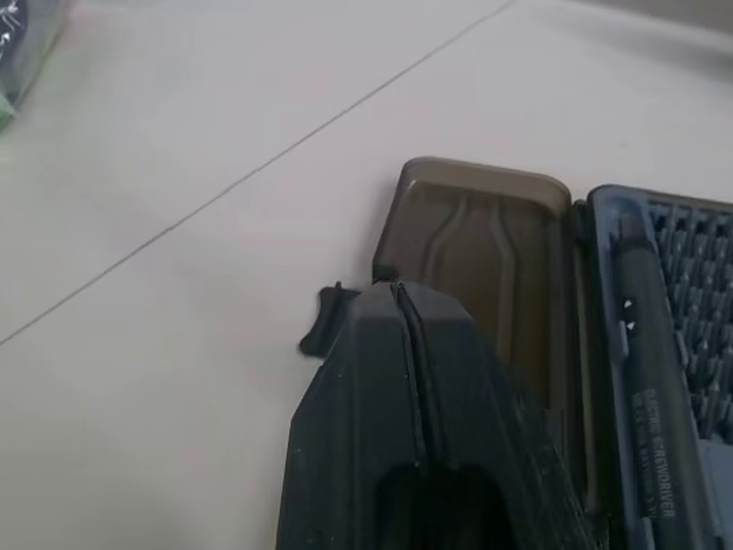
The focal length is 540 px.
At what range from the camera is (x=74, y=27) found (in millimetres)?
399

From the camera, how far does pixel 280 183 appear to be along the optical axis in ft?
0.90

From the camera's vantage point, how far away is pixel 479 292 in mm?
217

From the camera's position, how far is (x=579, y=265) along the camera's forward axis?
0.727 feet

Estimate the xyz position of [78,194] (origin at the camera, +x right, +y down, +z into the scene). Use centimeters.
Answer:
(-14.6, -4.1, 26.6)

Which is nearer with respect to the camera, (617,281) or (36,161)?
(617,281)

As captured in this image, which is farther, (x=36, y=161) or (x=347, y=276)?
(x=36, y=161)

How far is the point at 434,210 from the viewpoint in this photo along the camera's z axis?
9.88 inches

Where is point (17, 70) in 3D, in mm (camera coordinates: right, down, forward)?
(-202, -119, 299)

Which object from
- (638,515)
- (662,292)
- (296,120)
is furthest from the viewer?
(296,120)

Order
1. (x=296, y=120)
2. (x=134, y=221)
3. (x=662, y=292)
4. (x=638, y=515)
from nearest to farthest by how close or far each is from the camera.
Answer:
(x=638, y=515)
(x=662, y=292)
(x=134, y=221)
(x=296, y=120)

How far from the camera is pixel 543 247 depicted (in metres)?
0.24

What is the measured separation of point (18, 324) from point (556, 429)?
20.6 centimetres

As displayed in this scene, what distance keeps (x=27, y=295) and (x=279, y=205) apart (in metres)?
0.12

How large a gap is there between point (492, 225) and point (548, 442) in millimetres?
189

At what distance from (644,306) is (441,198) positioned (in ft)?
0.33

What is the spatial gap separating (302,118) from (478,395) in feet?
0.92

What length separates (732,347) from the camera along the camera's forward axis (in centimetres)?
18.8

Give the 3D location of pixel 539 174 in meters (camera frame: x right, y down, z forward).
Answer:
(0.087, -0.051, 0.275)

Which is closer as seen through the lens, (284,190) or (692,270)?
(692,270)

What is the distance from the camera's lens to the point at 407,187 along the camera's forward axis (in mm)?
261

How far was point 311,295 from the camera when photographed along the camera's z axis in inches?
8.86

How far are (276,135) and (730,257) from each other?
0.23m
